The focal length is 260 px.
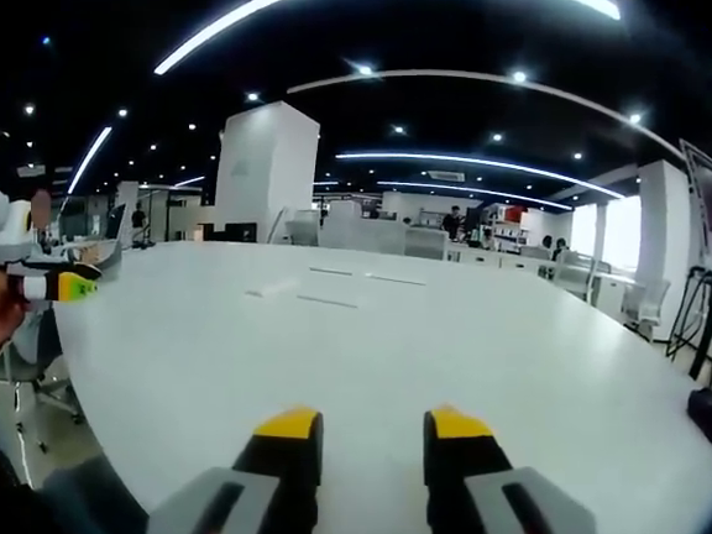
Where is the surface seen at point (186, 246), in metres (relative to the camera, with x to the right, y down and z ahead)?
(-0.971, -0.133, 1.266)

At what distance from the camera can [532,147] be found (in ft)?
11.686

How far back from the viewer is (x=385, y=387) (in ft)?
0.602

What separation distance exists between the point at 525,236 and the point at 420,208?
2.547m

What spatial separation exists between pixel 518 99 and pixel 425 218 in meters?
3.642

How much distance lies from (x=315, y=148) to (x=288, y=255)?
318.8 centimetres

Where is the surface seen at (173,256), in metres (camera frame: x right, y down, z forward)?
(-0.714, -0.054, 0.844)

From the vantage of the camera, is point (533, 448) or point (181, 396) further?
point (181, 396)

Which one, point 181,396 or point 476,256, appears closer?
point 181,396

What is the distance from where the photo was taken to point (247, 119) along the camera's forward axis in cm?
284.0

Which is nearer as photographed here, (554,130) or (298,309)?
(298,309)

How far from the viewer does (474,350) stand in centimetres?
25.1

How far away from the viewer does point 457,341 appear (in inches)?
10.71

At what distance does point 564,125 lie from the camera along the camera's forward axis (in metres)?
2.473

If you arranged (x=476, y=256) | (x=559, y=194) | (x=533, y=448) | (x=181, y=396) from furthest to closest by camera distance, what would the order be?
(x=559, y=194) → (x=476, y=256) → (x=181, y=396) → (x=533, y=448)

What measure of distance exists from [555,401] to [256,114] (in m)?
3.681

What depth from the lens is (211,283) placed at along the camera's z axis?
0.468m

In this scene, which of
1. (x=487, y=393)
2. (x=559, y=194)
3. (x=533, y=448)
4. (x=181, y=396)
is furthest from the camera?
(x=559, y=194)

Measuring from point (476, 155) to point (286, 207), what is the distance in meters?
3.868

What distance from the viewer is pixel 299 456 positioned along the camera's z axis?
6.9 cm

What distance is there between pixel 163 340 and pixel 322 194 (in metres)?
6.032

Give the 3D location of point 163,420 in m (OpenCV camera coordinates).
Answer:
(-0.125, 0.093, 0.110)

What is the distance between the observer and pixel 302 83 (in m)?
2.578
